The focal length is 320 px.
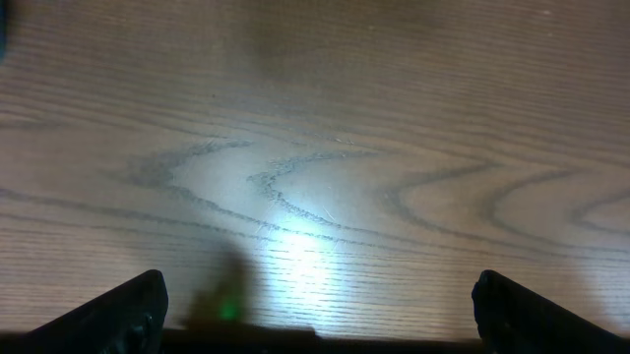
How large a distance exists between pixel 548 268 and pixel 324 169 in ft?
0.867

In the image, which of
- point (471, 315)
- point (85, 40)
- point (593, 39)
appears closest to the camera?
point (85, 40)

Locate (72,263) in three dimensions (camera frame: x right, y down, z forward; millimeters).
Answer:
(-214, 74, 276)

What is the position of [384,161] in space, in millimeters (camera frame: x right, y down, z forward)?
(59, -14, 279)

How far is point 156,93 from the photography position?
244mm

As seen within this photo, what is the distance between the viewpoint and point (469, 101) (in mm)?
271

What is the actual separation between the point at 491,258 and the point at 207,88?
12.21 inches

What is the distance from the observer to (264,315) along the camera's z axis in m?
0.311

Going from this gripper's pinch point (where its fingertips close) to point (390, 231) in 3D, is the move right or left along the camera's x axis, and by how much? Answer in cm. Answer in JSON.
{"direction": "right", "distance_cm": 7.0}

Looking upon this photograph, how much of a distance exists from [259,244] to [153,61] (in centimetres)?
17.1

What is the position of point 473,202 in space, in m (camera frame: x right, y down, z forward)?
(0.148, 0.023, 0.300)

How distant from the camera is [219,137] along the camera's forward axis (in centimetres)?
25.8

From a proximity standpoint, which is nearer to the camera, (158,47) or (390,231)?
(158,47)

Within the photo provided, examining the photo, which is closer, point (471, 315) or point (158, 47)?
point (158, 47)

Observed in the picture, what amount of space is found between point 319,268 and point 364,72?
18.1cm

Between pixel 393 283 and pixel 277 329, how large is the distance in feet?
0.409

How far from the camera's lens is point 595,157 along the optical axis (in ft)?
0.982

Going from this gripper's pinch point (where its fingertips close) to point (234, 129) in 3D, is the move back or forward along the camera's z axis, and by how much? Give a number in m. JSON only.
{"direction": "forward", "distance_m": 0.163}

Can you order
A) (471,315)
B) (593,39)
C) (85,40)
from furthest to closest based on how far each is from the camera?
(471,315)
(593,39)
(85,40)

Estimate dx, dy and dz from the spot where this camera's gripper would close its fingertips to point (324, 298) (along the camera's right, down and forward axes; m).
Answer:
(0.008, 0.085, 0.218)

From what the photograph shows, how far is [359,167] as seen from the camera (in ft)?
0.913

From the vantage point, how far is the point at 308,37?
24.4 cm

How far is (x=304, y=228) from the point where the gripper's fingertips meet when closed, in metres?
0.195

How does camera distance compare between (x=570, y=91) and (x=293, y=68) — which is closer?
(x=293, y=68)

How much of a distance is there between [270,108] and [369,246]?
155mm

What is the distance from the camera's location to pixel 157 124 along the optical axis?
0.822 ft

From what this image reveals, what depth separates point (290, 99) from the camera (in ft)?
0.839
